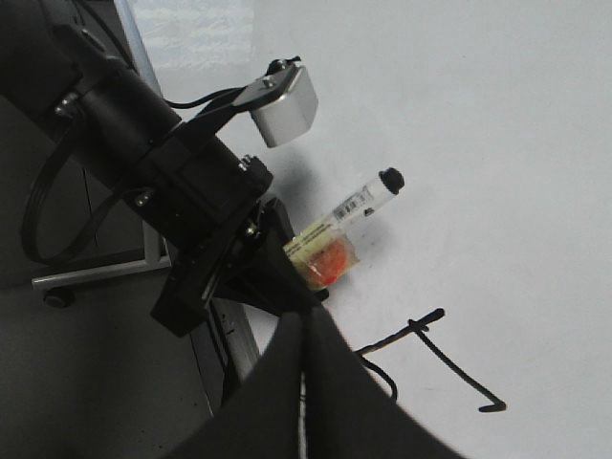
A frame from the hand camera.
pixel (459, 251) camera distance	0.280 m.
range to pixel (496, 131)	0.296 m.
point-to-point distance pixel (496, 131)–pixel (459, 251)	0.081 m.
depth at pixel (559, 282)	0.246 m.
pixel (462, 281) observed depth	0.273 m.
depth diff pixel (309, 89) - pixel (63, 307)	-1.032 m.
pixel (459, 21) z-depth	0.343 m.
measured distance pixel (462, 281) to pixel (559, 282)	0.050 m.
